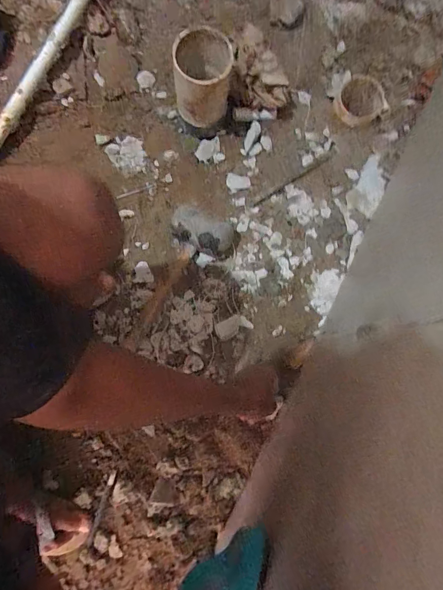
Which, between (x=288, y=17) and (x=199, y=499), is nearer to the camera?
(x=199, y=499)

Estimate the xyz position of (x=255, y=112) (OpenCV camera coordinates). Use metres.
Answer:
(0.067, -0.363, 0.733)

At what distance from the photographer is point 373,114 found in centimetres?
73.0

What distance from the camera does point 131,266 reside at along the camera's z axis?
67.8cm

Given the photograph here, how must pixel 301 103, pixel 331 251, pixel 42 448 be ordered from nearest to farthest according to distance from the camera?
pixel 42 448
pixel 331 251
pixel 301 103

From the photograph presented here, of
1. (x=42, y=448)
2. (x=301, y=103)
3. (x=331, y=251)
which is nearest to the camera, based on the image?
(x=42, y=448)

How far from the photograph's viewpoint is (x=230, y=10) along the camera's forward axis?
78.3 centimetres

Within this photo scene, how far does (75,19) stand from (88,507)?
3.015ft

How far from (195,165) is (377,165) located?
0.35m

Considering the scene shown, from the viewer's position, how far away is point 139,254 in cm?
68.2

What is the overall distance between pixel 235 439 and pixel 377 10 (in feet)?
2.78

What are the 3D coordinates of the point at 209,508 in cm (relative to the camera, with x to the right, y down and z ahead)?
(-2.1, 35.6, 61.4)

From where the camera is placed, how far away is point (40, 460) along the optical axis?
23.64 inches

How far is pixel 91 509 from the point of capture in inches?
24.12

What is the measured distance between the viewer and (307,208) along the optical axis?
2.334 feet

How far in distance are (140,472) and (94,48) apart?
85.0cm

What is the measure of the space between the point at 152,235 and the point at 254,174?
0.24 meters

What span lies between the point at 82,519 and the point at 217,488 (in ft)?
0.75

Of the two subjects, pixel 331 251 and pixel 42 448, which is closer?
pixel 42 448

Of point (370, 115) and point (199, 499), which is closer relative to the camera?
point (199, 499)

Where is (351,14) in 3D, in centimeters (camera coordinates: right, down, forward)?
(26.0, -56.2, 73.7)

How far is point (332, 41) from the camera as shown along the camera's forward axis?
0.74m

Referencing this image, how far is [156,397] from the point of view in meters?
0.64
